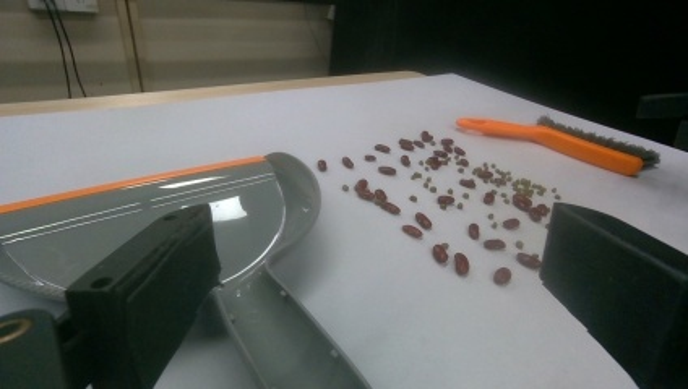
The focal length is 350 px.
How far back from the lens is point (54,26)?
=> 107.0cm
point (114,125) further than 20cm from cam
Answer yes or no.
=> Yes
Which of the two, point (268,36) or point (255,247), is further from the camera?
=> Point (268,36)
